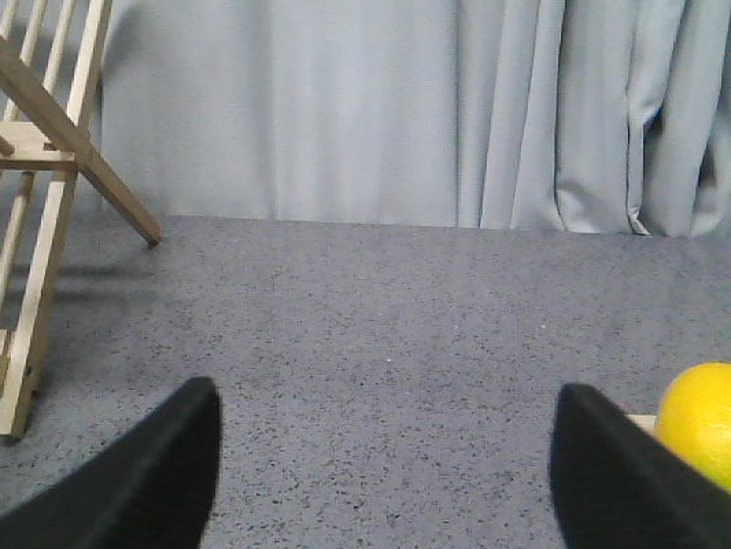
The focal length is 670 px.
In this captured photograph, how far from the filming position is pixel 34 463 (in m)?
0.408

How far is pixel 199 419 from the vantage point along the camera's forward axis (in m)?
0.107

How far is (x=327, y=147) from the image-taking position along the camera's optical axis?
0.694m

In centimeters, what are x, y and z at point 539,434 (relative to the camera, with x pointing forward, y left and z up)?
(43.6, -11.1, -10.2)

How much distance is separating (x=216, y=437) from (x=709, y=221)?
2.346 feet

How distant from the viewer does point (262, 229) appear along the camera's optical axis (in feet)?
2.302

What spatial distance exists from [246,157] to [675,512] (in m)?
0.656

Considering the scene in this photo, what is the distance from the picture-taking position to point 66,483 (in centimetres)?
8.6

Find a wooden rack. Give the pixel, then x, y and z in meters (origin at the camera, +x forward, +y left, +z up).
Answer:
[21,195], at (0.476, 0.236, 0.055)

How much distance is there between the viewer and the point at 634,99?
0.631 metres

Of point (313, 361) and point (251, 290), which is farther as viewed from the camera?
point (251, 290)

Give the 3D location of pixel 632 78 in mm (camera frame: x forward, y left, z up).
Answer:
(626, -254, 185)

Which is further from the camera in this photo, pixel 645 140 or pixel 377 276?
pixel 645 140

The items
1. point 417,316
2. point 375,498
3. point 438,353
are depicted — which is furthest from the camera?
point 417,316

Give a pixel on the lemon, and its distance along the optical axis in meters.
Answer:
(723,431), 0.334 meters

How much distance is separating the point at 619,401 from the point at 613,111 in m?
0.306

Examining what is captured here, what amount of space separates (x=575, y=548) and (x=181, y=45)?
0.625 metres

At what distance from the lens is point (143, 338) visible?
52.3 cm

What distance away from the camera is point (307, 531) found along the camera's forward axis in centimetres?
36.8
